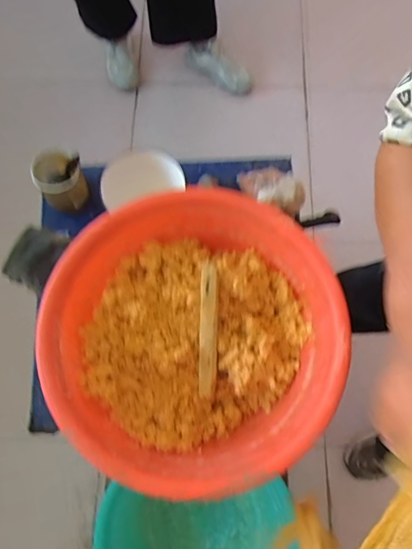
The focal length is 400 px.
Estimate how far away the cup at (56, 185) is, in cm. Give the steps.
Edges: (59, 150), (59, 211)
True size ~ 11.3 cm
Size in pixels = 211 - 150 = 61 px
Depth = focal length * true size / size in pixels = 400 * 11.3 / 61 = 74.1 cm
